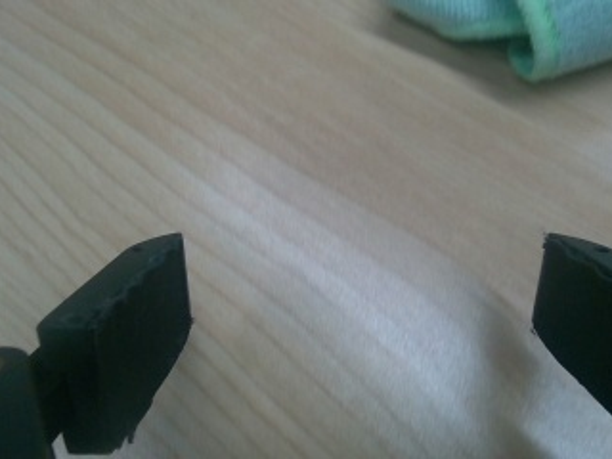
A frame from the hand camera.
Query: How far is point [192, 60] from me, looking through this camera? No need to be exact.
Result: Roughly 167 millimetres.
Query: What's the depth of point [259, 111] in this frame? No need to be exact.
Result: Roughly 151 millimetres.
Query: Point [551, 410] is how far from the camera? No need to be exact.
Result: Roughly 99 millimetres.
